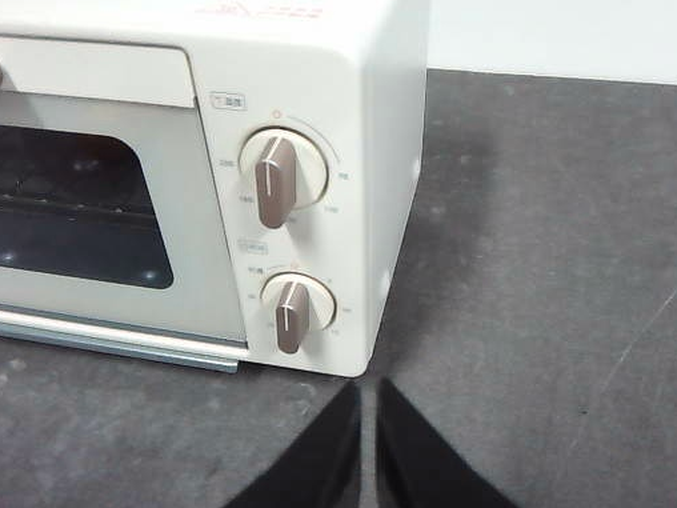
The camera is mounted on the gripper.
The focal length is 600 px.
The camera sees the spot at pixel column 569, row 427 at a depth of 0.322 m.
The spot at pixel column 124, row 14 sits 0.225 m from the camera.
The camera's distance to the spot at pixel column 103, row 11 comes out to 0.228 m.
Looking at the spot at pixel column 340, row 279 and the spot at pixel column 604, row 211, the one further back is the spot at pixel column 604, row 211.
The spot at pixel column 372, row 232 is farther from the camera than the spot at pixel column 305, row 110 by 0.046 m.
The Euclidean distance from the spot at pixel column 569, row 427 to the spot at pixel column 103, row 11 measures 0.297 m.
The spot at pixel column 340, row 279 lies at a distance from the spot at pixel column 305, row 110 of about 0.084 m.
